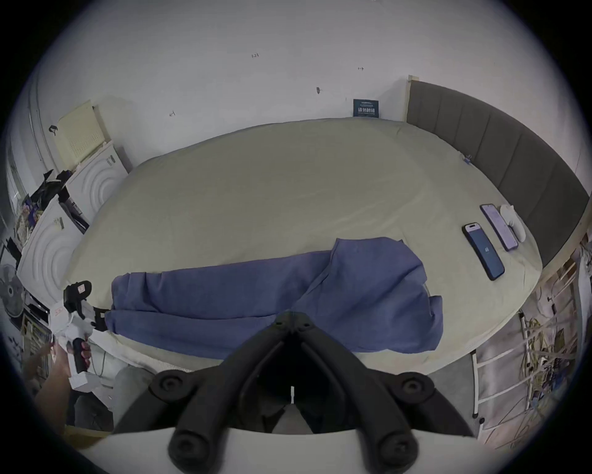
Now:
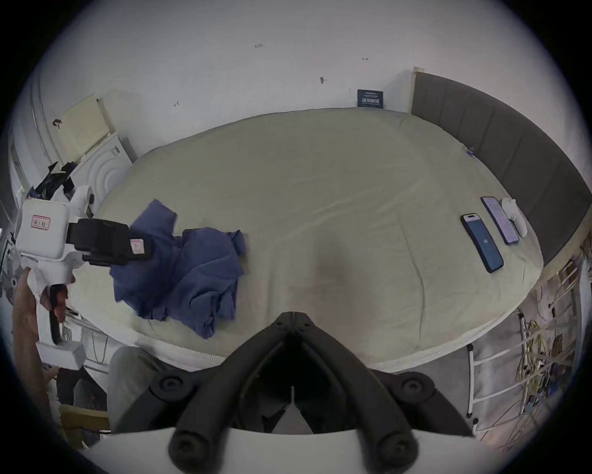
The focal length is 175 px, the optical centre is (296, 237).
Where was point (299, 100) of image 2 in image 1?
[296, 110]
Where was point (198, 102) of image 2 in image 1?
[194, 112]
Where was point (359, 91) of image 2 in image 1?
[355, 100]
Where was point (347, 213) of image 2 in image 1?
[350, 227]
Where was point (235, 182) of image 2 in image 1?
[234, 196]
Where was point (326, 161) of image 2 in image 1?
[326, 173]
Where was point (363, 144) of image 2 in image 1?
[362, 155]
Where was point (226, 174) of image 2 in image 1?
[224, 187]
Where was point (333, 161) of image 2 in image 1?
[333, 174]
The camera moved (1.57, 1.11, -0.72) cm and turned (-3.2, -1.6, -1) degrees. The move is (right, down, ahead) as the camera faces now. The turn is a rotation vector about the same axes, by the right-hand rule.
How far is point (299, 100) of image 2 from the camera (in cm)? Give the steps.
Same point in image 1: (296, 110)
Lens distortion: too large to triangulate
Depth by eye ≈ 86.2 cm
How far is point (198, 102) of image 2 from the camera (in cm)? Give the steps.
Same point in image 1: (194, 112)
Lens distortion: too large to triangulate
Depth by eye ≈ 81.0 cm
